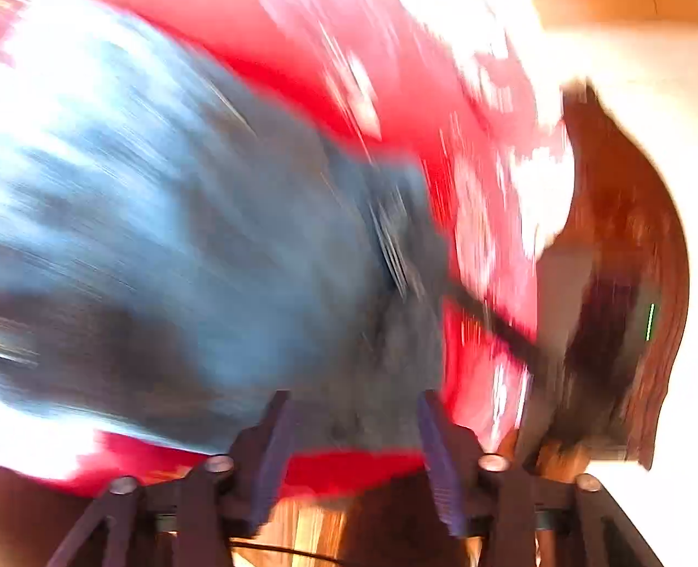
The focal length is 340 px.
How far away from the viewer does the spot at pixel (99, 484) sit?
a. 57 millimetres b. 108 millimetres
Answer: b.
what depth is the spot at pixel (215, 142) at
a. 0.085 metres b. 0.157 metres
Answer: b.
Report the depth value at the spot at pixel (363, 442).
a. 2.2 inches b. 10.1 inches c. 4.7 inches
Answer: b.
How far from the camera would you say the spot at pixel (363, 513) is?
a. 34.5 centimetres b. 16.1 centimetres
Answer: a.
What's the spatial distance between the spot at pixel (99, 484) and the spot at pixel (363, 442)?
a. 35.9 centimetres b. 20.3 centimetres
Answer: b.
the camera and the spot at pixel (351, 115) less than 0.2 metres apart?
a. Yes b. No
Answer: b.
